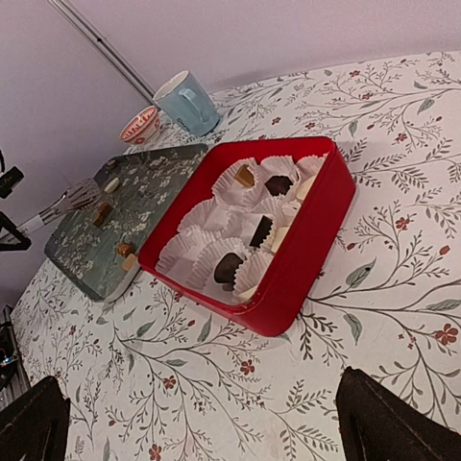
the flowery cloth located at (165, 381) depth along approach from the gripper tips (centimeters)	14.8
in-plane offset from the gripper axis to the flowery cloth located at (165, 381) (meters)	0.034 to the left / 0.181 down
